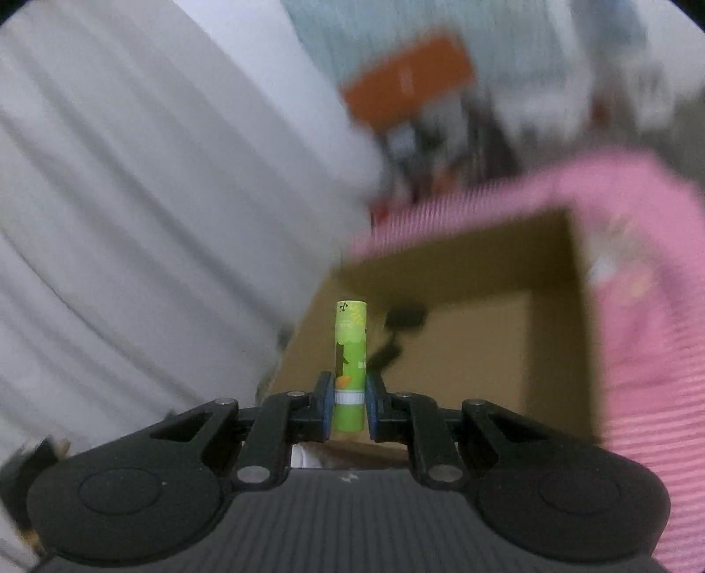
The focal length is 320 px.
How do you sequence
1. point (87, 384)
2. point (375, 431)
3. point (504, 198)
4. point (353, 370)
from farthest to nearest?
point (87, 384), point (504, 198), point (353, 370), point (375, 431)

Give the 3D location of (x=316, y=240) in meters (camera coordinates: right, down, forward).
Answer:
(-0.177, -0.296, 1.645)

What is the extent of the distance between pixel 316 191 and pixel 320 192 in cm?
2.0

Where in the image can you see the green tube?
[350,366]

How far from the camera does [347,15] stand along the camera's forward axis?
120.2cm

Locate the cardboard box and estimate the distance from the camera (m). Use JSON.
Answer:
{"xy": [463, 353], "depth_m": 0.357}

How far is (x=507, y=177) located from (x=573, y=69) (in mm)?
820

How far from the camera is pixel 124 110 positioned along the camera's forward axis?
3.000 feet

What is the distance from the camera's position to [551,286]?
0.312 meters

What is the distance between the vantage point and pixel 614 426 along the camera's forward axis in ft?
0.661

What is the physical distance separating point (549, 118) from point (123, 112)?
1.936 metres

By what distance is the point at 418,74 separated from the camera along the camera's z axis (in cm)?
83.9

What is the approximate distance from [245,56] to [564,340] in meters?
1.533

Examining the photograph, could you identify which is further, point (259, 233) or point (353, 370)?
point (259, 233)

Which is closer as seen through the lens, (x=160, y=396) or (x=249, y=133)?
(x=160, y=396)

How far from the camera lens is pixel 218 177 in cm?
125.4

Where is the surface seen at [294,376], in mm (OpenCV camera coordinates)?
(-62, 84, 351)

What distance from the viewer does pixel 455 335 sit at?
0.380 m

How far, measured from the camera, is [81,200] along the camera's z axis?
32.87 inches
